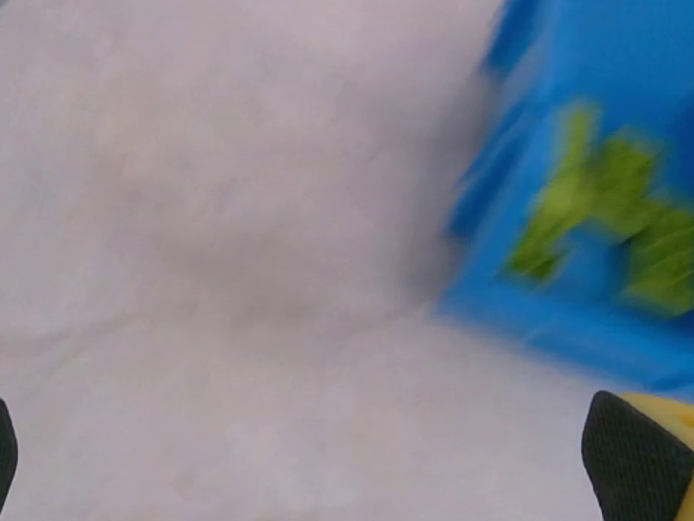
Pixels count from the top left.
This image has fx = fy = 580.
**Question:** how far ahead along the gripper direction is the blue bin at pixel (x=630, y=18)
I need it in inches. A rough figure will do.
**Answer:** Approx. 12 in.

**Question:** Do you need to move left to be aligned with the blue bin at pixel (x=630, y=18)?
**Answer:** No.

